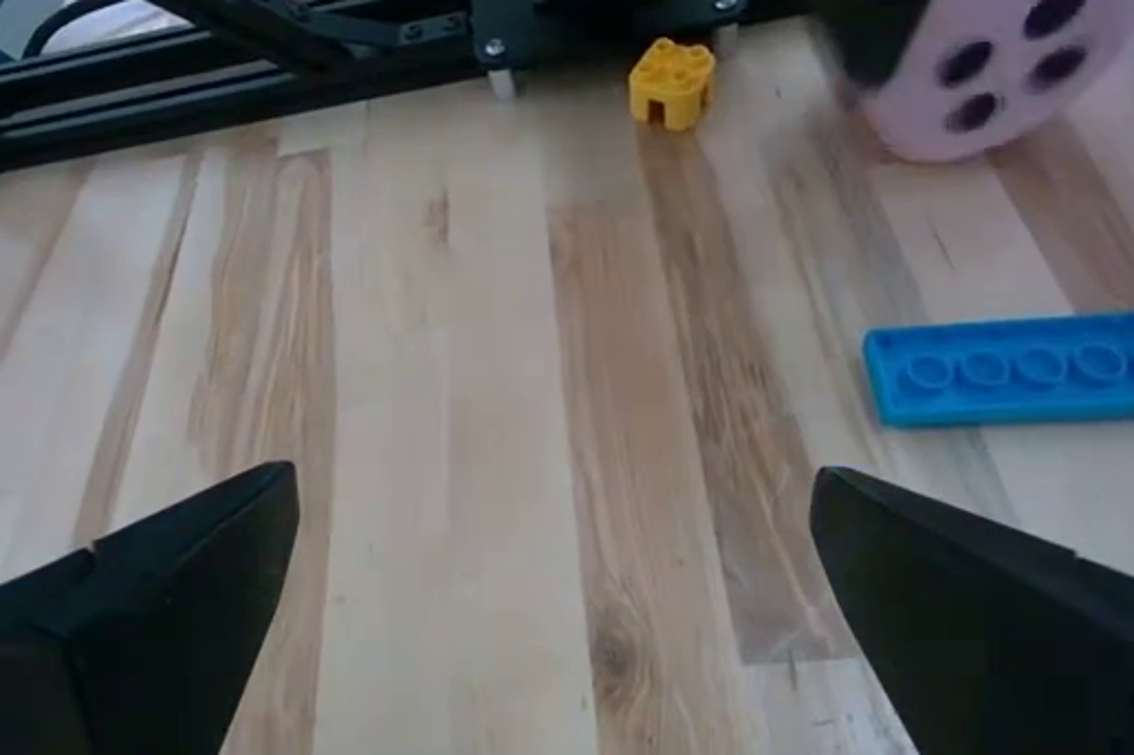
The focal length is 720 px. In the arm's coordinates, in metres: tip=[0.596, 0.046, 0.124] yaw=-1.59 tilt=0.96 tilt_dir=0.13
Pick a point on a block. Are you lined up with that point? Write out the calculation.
Block: at (1080, 366)
Going straight down, the gripper lands at: (618, 667)
Gap right in the picture ~ 0.150 m
Gap up in the picture ~ 0.080 m
Picture right, in the arm's axes = (cos(yaw), sin(yaw)) = (cos(-1.59), sin(-1.59)) = (-0.019, -1.000)
Picture up, in the arm's axes = (-sin(yaw), cos(yaw)) = (1.000, -0.019)
Move = gap right * picture right + gap up * picture up = 0.150 * (-0.019, -1.000) + 0.080 * (1.000, -0.019) = (0.077, -0.152) m
New position = tip + move = (0.596, 0.046) + (0.077, -0.152) = (0.673, -0.106) m
Length of the move = sqrt(0.077**2 + (-0.152)**2) = 0.170 m
Lined up (within 0.02 m)? 0.170 >= 0.02, so no
